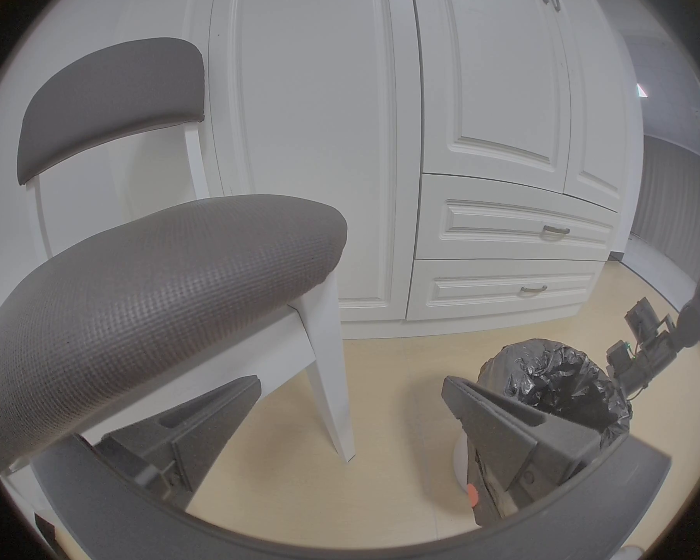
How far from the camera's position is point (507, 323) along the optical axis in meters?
0.551

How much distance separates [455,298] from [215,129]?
0.674m

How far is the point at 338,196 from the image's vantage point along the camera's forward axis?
14.56 inches

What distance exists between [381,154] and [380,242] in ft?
0.570

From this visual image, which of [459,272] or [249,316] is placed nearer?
[249,316]

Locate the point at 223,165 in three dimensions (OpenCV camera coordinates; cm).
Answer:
(-25.3, -23.1, 33.0)

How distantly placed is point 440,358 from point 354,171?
1.664 ft

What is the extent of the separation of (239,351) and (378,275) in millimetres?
395

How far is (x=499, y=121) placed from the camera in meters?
0.271

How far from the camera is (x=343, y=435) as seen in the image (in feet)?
0.738

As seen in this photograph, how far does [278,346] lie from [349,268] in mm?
357

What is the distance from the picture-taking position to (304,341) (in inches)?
4.53

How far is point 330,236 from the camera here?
81 mm

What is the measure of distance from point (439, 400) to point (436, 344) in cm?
17.6

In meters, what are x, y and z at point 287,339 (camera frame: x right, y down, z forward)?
(-0.035, 0.033, 0.106)

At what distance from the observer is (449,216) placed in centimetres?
38.2

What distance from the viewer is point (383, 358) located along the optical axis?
1.716ft

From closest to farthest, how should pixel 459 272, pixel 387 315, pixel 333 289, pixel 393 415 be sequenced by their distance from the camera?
1. pixel 333 289
2. pixel 393 415
3. pixel 459 272
4. pixel 387 315

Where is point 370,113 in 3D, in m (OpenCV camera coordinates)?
(0.036, -0.291, 0.288)

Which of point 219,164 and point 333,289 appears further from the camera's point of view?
point 219,164

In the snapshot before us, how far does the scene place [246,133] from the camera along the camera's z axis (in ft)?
0.987

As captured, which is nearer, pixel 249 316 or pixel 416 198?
pixel 249 316

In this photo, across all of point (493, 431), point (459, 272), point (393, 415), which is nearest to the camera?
point (493, 431)
